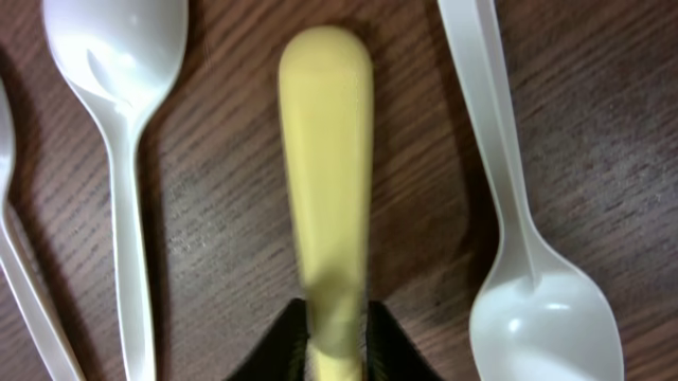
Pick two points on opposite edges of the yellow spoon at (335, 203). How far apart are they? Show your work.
Real size ≈ 2.1 cm
Edges: (290, 203), (369, 203)
Size in pixels = 369 - 290 = 79 px
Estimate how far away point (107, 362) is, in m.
0.124
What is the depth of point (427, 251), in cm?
9.7
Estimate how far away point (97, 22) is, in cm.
8.5
